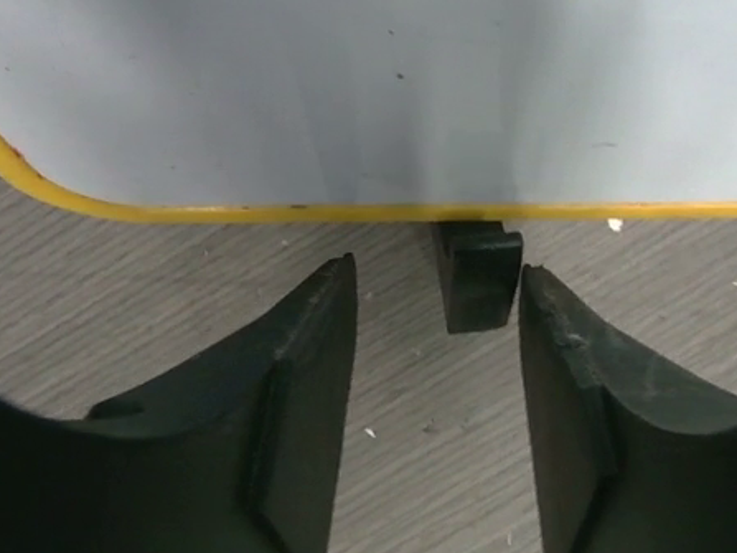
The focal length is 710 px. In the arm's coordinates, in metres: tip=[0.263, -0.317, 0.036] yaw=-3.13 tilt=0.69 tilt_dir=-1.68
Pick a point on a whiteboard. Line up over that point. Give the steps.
Whiteboard: at (269, 0)
Where the gripper would land: (434, 284)
Offset right in the image ≈ -0.025 m
Offset up in the image ≈ 0.053 m
Image right, in the arm's axes = (cos(yaw), sin(yaw)) = (cos(-3.13), sin(-3.13)) = (-1.000, -0.012)
Image up, in the arm's axes = (-sin(yaw), cos(yaw)) = (0.012, -1.000)
Move = offset right × image right + offset up × image up = -0.025 × (-1.000, -0.012) + 0.053 × (0.012, -1.000) = (0.026, -0.053) m
Target = tip + move = (0.263, -0.317) + (0.026, -0.053) = (0.289, -0.370) m
Length of the move = √(0.026² + (-0.053)²) = 0.059 m
Lined up before the move (within 0.02 m)? 0.059 ≥ 0.02, so no
